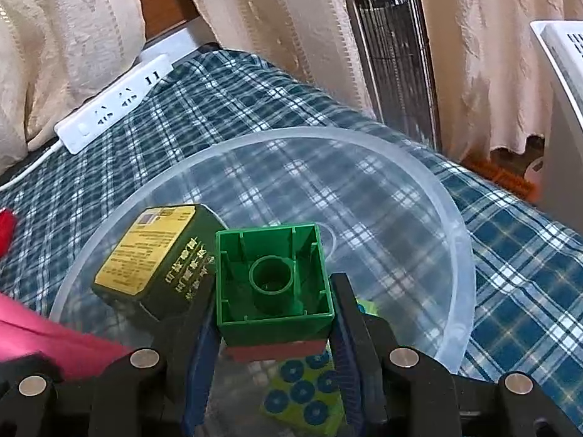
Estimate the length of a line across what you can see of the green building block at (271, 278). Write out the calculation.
True span ≈ 3.4 cm
Edge pixels: (268, 227), (277, 343)
Span in pixels = √((277 - 268)² + (343 - 227)²) = 116 px
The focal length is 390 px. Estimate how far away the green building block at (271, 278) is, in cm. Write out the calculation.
Depth = focal length × true span / span in pixels = 390 × 3.4 / 116 = 11.4 cm
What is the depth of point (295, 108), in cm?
32.9
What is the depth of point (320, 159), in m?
0.265
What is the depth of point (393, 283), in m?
0.176
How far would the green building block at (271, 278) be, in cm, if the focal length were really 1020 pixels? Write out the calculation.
Depth = focal length × true span / span in pixels = 1020 × 3.4 / 116 = 29.9 cm
